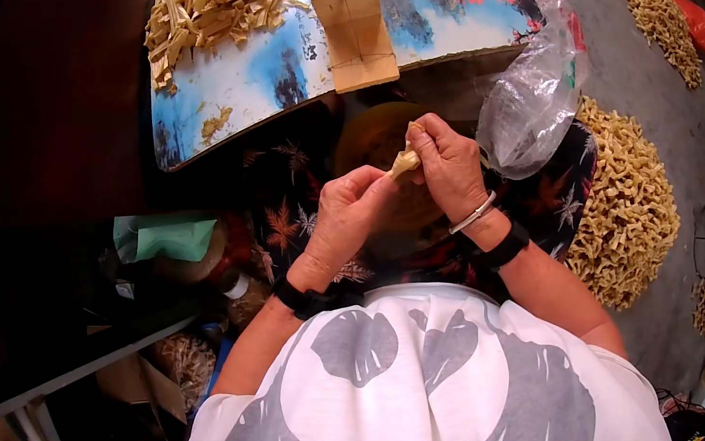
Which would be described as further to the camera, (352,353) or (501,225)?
(501,225)

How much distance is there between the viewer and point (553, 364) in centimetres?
16.0

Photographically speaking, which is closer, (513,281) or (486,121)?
(513,281)

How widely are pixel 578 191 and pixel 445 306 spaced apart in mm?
264

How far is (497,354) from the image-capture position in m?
0.189

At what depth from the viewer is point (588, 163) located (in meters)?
0.321

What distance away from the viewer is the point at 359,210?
30.6cm

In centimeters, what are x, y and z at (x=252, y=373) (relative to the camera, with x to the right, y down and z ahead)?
(-11.1, 16.1, 27.4)

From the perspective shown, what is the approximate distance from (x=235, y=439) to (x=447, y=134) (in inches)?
13.59

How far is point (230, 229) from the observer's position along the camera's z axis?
2.643 ft

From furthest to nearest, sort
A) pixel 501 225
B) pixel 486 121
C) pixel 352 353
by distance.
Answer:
pixel 486 121 → pixel 501 225 → pixel 352 353

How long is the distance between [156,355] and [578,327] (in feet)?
2.665

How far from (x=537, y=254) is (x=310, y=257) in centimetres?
23.9

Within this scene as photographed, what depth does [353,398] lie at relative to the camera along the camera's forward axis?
17.2 cm

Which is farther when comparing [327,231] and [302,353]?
[327,231]

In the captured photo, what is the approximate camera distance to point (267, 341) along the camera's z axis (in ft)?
0.932

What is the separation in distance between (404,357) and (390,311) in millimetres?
62

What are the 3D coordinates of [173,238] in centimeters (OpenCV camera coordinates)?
(-43.2, 3.7, 61.6)

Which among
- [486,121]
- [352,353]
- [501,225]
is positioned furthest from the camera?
[486,121]

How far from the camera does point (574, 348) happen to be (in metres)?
0.175

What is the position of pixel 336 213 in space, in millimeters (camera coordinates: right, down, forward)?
(-17, -7, 302)

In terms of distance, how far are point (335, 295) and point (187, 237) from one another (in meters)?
0.491

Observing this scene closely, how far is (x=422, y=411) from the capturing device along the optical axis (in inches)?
6.06
